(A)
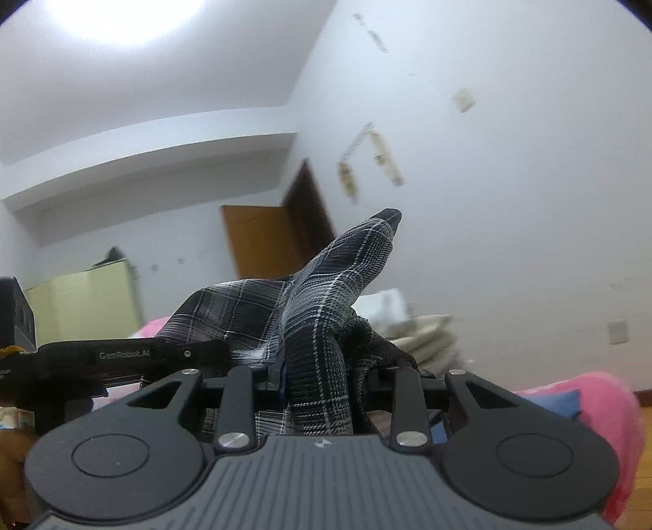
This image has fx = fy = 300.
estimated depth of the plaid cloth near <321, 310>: 0.09m.
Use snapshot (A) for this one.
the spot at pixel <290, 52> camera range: 1.96m.
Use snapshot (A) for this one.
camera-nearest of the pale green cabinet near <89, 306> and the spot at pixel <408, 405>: The spot at pixel <408, 405>.
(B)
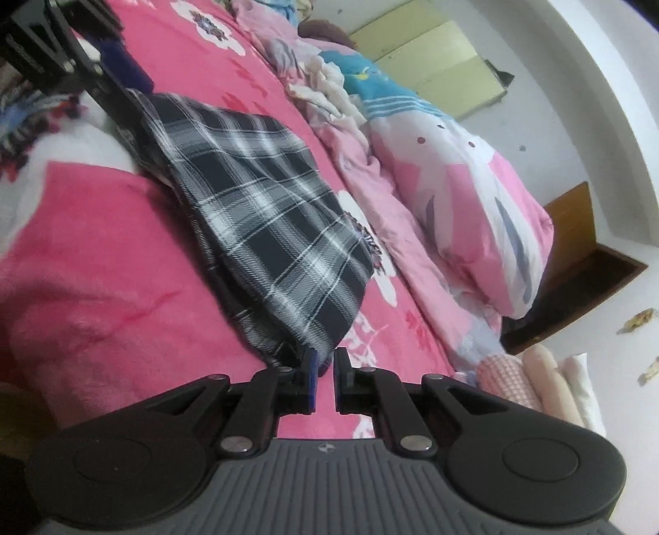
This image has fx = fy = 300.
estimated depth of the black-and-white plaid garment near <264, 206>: 0.20m.
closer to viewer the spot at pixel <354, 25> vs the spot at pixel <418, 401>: The spot at pixel <418, 401>.
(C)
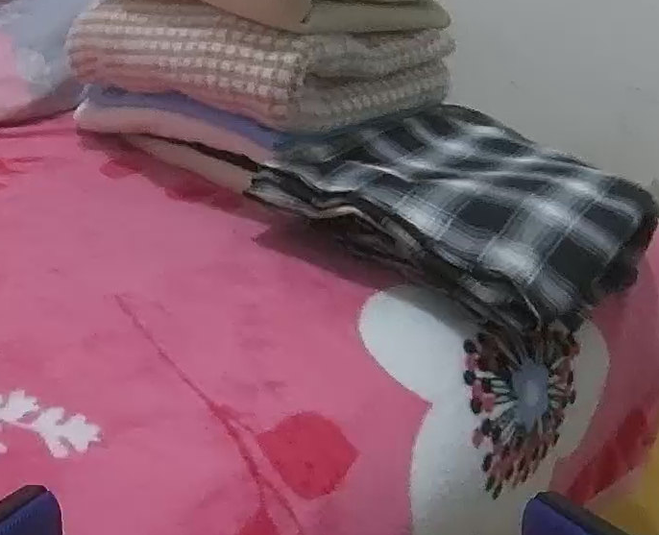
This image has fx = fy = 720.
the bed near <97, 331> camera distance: 0.36m.
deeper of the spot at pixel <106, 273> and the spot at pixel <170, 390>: The spot at pixel <106, 273>.
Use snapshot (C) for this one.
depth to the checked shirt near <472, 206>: 0.41m.
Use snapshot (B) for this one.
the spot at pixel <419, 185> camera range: 0.72m.
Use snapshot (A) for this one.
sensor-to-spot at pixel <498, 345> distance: 1.14m.
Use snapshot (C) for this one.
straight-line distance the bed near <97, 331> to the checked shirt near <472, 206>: 0.22m.
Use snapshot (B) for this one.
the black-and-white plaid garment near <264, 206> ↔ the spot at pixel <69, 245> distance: 0.13m.
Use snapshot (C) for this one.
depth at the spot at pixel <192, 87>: 0.49m.
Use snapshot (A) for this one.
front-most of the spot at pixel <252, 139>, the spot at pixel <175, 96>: The spot at pixel <175, 96>.
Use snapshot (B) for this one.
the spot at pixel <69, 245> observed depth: 0.10m.
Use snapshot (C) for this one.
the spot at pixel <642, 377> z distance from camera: 0.53m.
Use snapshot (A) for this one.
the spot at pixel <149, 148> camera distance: 2.20m.
